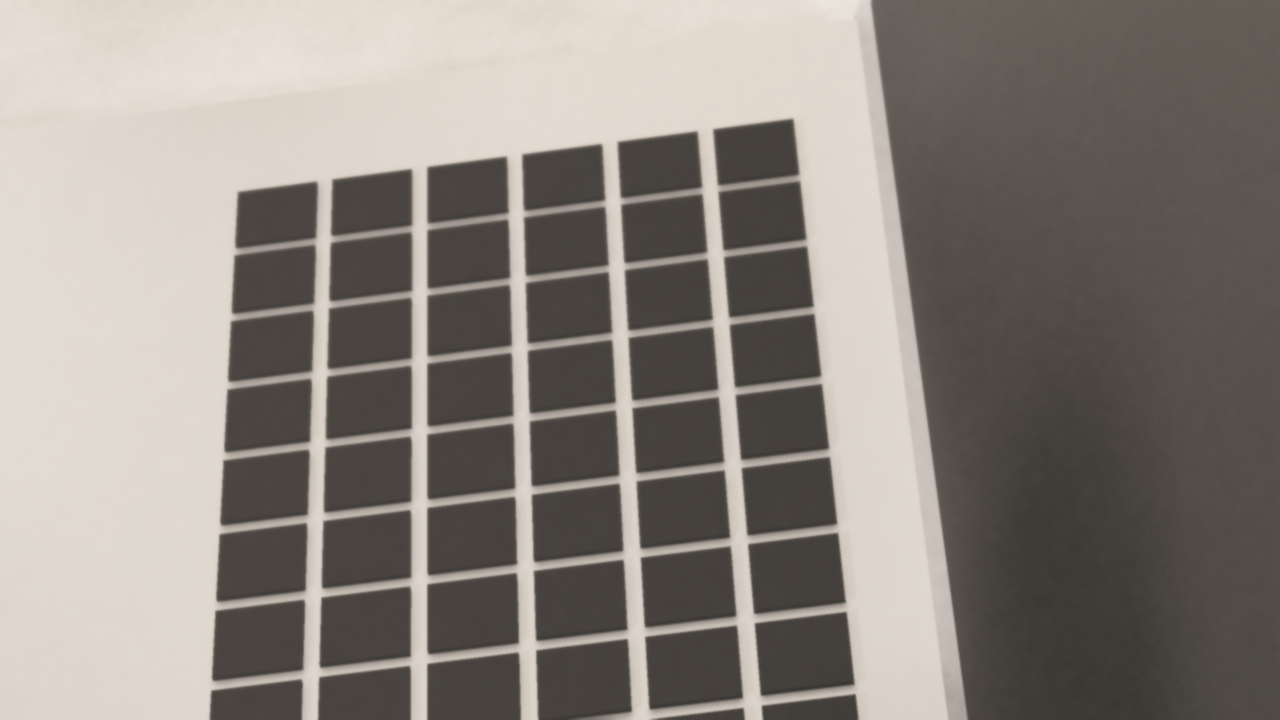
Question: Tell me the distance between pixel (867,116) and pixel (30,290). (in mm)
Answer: 167mm

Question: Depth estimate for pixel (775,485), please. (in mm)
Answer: 698mm

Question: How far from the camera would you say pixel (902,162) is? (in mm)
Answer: 738mm

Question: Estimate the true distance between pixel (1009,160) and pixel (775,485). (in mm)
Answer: 74mm

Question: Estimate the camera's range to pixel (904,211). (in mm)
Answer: 731mm

